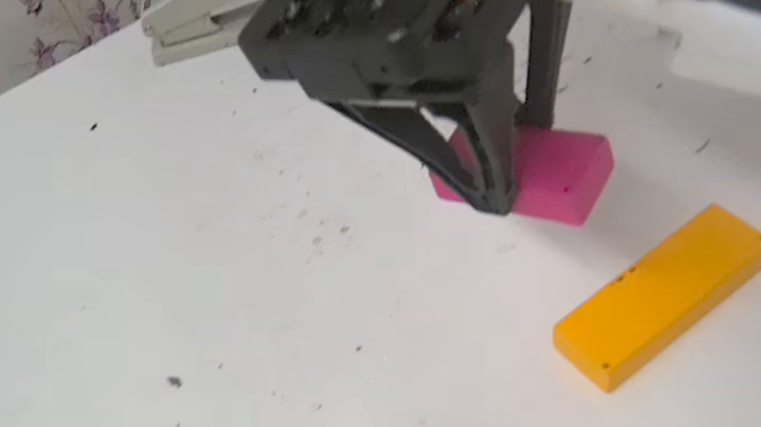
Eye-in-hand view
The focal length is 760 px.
How wide is the yellow block near (x=636, y=315), for grasping purposes? I need it in inches. Leave out the unit.
1.2
Give me the depth of the yellow block near (x=636, y=315). I need it in inches. Leave out the unit.
11.7
